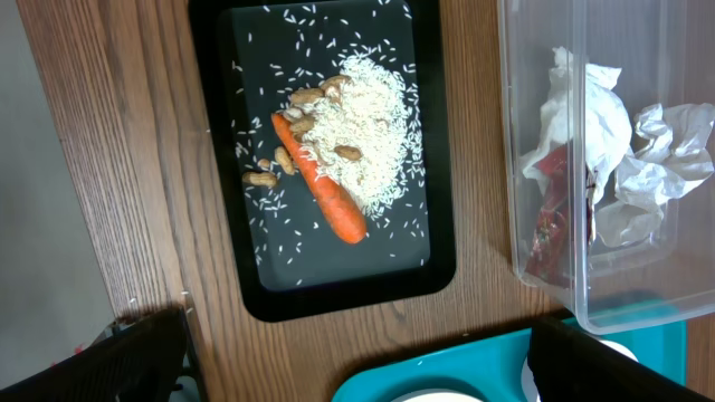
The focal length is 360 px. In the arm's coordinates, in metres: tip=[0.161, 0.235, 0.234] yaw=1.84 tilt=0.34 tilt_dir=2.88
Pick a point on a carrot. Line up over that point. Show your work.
Carrot: at (339, 207)
Where the gripper would land: (310, 196)
Error right in the image: about 0.023 m
Error up in the image: about -0.006 m
Image right, in the arm's axes = (cos(yaw), sin(yaw)) = (cos(1.84), sin(1.84)) = (-0.266, 0.964)
Image up, in the arm's axes = (-sin(yaw), cos(yaw)) = (-0.964, -0.266)
Move = error right * image right + error up * image up = 0.023 * (-0.266, 0.964) + (-0.006) * (-0.964, -0.266) = (0.000, 0.024) m
New position = tip + move = (0.161, 0.235) + (0.000, 0.024) = (0.161, 0.259) m
Length of the move = sqrt(0.000^2 + 0.024^2) = 0.024 m
Lined up before the move (within 0.02 m)? 0.024 >= 0.02, so no
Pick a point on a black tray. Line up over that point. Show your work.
Black tray: at (341, 277)
Where the gripper would land: (310, 196)
Error right in the image: about 0.029 m
Error up in the image: about -0.080 m
Image right, in the arm's axes = (cos(yaw), sin(yaw)) = (cos(1.84), sin(1.84)) = (-0.266, 0.964)
Image up, in the arm's axes = (-sin(yaw), cos(yaw)) = (-0.964, -0.266)
Move = error right * image right + error up * image up = 0.029 * (-0.266, 0.964) + (-0.080) * (-0.964, -0.266) = (0.069, 0.049) m
New position = tip + move = (0.161, 0.235) + (0.069, 0.049) = (0.230, 0.284) m
Length of the move = sqrt(0.069^2 + 0.049^2) = 0.085 m
Lined up before the move (within 0.02 m)? 0.085 >= 0.02, so no
